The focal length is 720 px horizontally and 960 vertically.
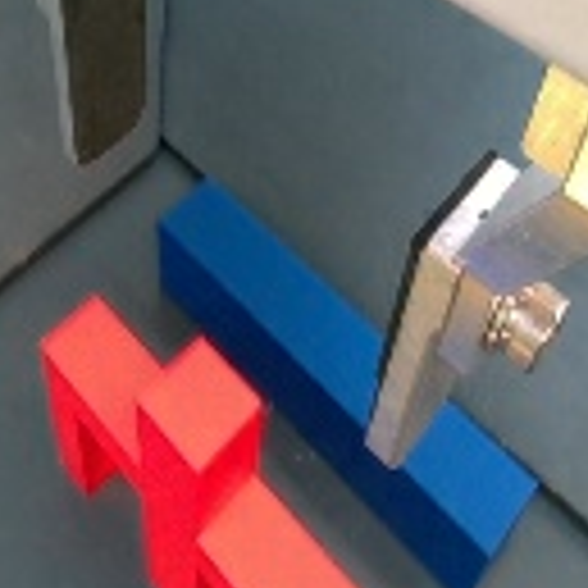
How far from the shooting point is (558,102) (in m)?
0.107

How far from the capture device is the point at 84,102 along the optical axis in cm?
16.8

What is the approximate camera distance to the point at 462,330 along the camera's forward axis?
0.121 meters

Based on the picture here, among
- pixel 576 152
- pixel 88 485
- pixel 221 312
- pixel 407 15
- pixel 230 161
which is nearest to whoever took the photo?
pixel 576 152

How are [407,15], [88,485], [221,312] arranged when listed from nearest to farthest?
1. [88,485]
2. [221,312]
3. [407,15]

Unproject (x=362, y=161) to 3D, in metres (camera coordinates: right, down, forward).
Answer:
(0.035, -0.052, 0.395)

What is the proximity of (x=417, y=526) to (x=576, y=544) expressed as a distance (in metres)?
0.080

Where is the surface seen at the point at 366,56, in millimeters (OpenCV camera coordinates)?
(37, -93, 401)

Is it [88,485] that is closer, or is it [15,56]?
[88,485]

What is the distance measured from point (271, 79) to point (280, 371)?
14.2 centimetres

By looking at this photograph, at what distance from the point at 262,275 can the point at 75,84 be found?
0.198 metres

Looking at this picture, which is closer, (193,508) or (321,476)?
(193,508)

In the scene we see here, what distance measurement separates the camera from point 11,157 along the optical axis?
38.0 cm

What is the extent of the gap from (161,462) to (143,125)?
0.236m

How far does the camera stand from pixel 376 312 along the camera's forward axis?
0.384 meters

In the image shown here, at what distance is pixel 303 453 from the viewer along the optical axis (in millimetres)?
349

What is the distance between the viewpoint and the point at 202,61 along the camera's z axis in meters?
0.442

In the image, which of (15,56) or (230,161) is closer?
(15,56)

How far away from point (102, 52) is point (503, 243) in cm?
9.9

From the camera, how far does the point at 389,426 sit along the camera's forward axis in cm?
14.0

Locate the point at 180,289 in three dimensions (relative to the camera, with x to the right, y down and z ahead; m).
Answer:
(-0.061, -0.002, 0.382)

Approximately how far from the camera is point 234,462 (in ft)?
0.787

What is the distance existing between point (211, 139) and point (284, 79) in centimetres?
5.1
